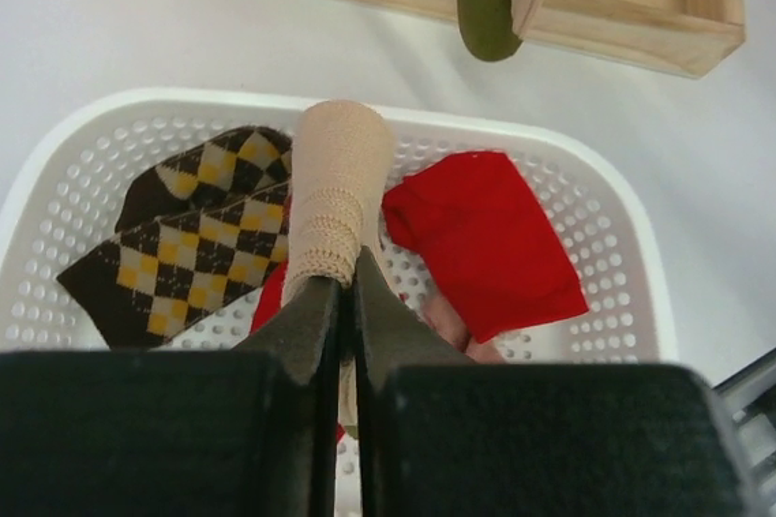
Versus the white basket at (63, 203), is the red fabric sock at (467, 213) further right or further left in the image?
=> right
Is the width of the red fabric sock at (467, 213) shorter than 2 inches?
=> no
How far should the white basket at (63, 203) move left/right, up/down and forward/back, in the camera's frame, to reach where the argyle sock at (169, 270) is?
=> right: 2.1 inches, down: 1.6 inches, forward: 0.9 inches
